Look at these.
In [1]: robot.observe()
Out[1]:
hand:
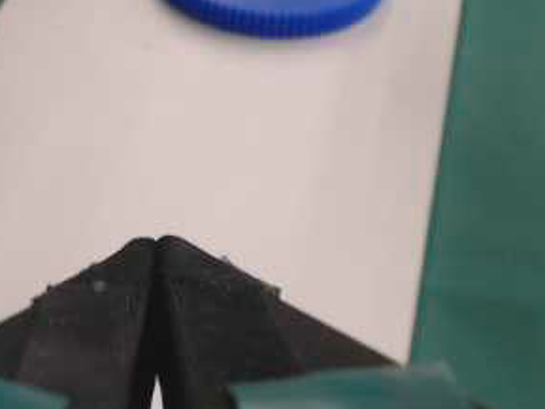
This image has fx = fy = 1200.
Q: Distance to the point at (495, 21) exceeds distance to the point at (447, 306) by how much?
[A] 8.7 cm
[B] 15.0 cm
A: [B]
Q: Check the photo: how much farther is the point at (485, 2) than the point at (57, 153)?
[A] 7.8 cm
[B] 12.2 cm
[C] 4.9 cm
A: [B]
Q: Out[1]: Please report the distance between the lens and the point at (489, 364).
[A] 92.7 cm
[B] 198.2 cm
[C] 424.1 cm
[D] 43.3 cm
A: [D]
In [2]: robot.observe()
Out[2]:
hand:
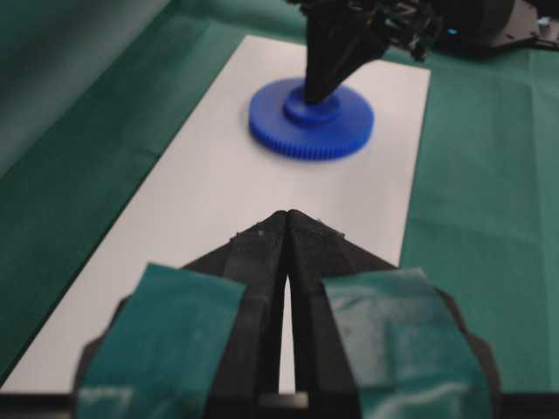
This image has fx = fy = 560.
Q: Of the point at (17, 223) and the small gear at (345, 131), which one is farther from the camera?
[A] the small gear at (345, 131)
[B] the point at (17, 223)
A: [A]
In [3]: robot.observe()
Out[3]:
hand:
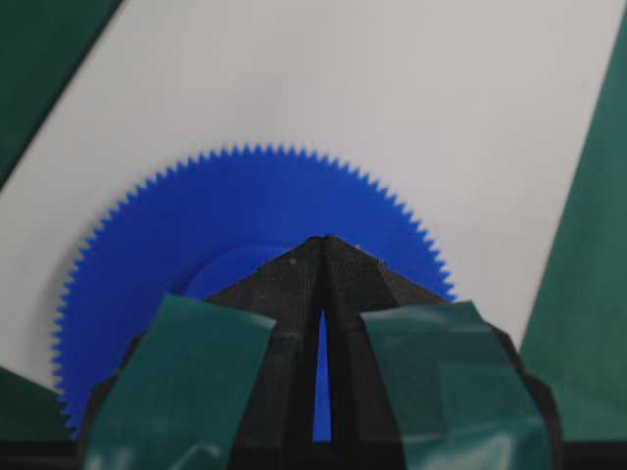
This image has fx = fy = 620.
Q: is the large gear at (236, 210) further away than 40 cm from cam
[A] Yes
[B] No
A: [B]
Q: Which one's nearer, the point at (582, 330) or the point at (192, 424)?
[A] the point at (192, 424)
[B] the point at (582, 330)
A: [A]
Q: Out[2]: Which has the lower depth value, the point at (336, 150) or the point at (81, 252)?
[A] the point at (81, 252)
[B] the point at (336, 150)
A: [A]
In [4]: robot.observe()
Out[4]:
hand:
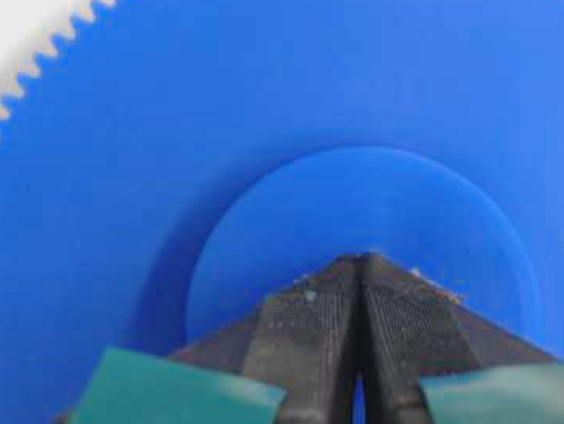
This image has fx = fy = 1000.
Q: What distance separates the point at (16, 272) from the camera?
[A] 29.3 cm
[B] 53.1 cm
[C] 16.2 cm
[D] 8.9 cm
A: [C]
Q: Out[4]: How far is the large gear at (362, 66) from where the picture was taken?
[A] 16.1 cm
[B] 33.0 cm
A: [A]
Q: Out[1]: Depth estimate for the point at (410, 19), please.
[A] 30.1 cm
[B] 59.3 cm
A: [B]
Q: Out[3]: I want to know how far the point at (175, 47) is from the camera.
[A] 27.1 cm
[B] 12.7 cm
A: [A]
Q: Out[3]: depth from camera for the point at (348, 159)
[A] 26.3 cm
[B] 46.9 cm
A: [A]
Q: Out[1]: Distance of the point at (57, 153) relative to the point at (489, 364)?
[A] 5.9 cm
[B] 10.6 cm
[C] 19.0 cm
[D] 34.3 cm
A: [C]
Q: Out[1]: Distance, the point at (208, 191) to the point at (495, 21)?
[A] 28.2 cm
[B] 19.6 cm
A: [B]
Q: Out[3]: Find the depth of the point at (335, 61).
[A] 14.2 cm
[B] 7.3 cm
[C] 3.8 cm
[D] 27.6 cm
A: [D]
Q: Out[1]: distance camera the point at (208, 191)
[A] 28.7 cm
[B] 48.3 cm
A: [B]
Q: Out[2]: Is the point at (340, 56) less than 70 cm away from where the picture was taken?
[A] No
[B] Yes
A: [B]
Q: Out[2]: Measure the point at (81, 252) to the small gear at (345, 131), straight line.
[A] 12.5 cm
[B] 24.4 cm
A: [B]
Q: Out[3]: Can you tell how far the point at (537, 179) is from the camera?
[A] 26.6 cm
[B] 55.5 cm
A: [A]
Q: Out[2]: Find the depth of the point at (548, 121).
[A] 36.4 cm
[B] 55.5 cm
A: [B]
